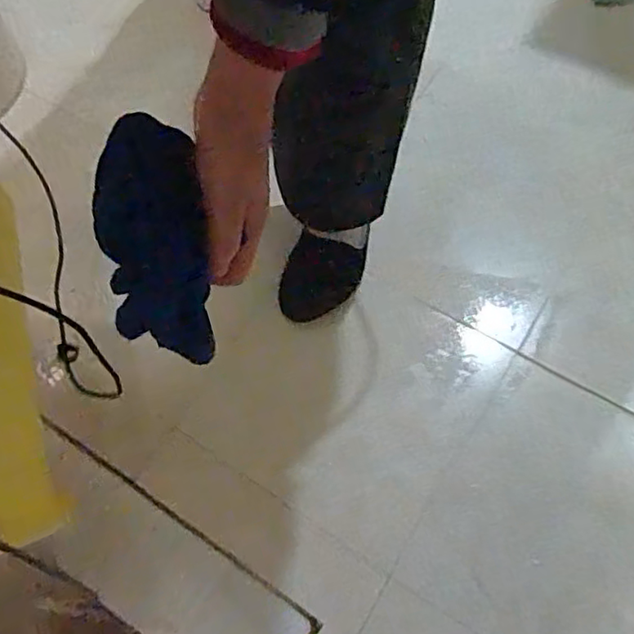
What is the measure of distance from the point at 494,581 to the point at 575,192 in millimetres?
540

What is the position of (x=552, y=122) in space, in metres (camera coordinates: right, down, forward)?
(0.351, -0.290, 0.925)

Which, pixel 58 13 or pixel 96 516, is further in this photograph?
pixel 58 13

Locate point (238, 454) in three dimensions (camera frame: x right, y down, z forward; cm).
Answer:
(-9.0, 16.0, 72.1)

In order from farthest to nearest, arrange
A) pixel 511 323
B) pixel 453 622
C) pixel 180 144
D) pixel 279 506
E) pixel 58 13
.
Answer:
pixel 58 13 > pixel 511 323 > pixel 279 506 > pixel 453 622 > pixel 180 144

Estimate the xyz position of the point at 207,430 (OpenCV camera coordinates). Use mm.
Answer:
(-128, 133, 730)

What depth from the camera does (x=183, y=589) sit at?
0.67m

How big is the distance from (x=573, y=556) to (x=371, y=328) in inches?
13.15

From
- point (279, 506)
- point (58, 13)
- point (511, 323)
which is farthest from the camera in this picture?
point (58, 13)

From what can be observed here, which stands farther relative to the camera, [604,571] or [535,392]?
[535,392]

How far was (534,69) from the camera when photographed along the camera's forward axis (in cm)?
95.9

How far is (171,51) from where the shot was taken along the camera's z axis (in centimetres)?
96.8

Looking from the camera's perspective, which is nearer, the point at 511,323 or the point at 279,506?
the point at 279,506

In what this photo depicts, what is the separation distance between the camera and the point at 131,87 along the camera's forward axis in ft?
3.22

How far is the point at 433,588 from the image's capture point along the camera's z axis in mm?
643

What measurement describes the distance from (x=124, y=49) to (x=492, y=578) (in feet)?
2.96

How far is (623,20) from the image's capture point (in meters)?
0.93

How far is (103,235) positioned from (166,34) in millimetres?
687

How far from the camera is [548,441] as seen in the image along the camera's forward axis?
2.314 feet

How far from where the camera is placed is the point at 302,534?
67.7cm

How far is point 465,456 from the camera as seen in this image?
70.5cm

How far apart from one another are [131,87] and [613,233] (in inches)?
29.60

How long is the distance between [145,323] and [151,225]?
2.58 inches
